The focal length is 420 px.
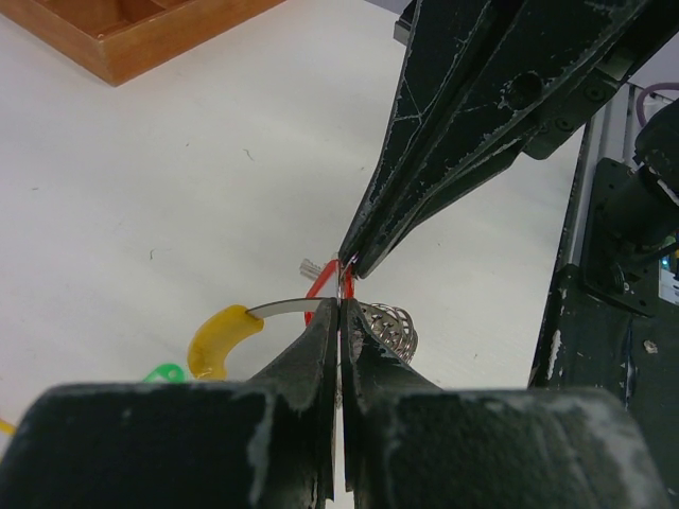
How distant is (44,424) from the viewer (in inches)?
1.25

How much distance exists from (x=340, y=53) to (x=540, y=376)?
432 mm

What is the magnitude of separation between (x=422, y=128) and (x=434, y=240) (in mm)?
269

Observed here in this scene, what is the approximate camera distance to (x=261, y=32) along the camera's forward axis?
20.36 inches

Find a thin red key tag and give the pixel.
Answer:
(318, 284)

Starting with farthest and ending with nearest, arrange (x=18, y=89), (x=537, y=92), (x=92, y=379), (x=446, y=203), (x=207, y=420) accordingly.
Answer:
1. (x=18, y=89)
2. (x=92, y=379)
3. (x=446, y=203)
4. (x=537, y=92)
5. (x=207, y=420)

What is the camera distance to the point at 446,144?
115 millimetres

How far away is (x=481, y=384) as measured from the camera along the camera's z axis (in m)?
0.309

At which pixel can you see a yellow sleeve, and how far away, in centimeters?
[218,334], 16.9 centimeters

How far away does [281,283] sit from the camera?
1.079ft

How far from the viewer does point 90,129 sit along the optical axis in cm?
38.5

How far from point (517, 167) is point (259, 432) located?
1.569 ft

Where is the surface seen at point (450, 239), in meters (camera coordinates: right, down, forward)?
(0.096, -0.014, 0.382)

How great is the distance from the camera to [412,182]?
4.91 inches

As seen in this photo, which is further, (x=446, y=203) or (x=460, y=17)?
(x=446, y=203)

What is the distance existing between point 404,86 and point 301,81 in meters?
0.398

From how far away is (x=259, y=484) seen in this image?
30 mm

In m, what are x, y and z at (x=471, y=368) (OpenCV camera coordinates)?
(0.096, 0.088, 0.315)

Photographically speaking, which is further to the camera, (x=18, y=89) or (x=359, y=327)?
(x=18, y=89)
